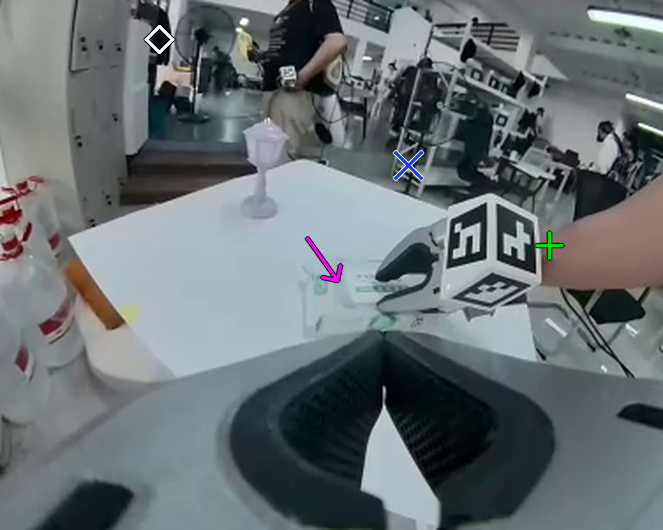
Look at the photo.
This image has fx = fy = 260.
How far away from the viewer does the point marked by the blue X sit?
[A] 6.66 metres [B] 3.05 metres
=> [B] 3.05 metres
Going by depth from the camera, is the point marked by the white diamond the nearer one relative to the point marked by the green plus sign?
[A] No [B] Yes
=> [A] No
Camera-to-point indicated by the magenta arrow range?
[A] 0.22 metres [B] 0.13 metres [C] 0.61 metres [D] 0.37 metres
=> [D] 0.37 metres
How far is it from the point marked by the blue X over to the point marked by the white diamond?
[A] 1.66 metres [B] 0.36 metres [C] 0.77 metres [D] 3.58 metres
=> [D] 3.58 metres
